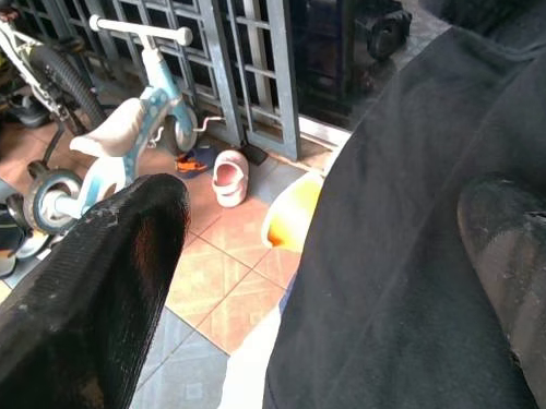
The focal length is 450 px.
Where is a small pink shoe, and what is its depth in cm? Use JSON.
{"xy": [232, 168], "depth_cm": 118.7}
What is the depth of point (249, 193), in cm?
119.3
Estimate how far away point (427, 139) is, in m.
0.139
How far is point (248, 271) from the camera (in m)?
1.041
